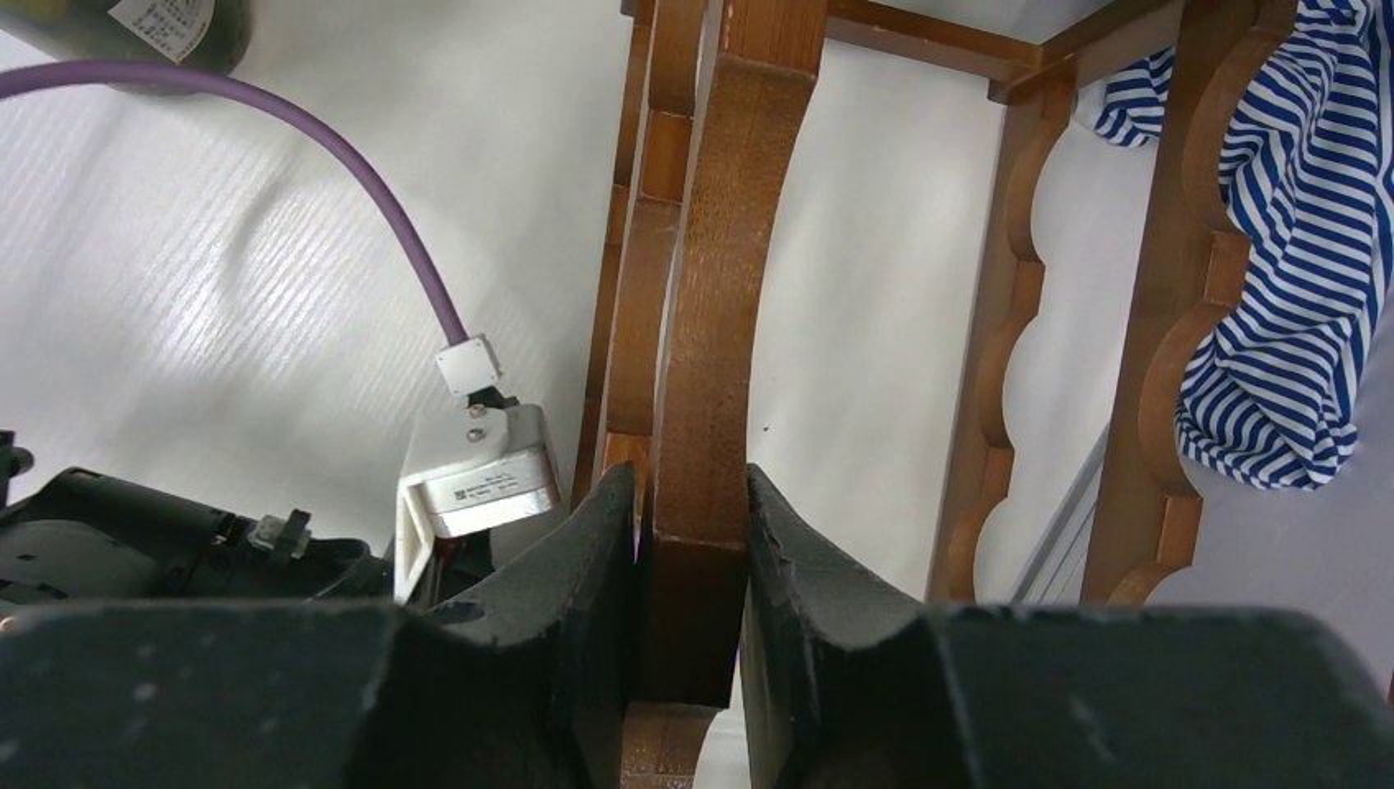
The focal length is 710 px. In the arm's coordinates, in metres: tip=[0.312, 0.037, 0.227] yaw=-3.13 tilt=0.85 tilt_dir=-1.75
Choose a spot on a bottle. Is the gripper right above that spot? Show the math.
Bottle: pixel (191, 33)
Where the gripper would land: (685, 476)
Offset right in the picture: about -0.165 m
Offset up in the picture: about 0.153 m
Picture right, in the arm's axes = (cos(yaw), sin(yaw)) = (cos(-3.13), sin(-3.13)) = (-1.000, -0.012)
Picture up, in the arm's axes = (-sin(yaw), cos(yaw)) = (0.012, -1.000)
Move = offset right * picture right + offset up * picture up = -0.165 * (-1.000, -0.012) + 0.153 * (0.012, -1.000) = (0.167, -0.151) m
Target = tip + move = (0.312, 0.037) + (0.167, -0.151) = (0.479, -0.114) m
Distance to move = sqrt(0.167^2 + (-0.151)^2) = 0.225 m
Lined up (within 0.02 m)? 0.225 >= 0.02, so no
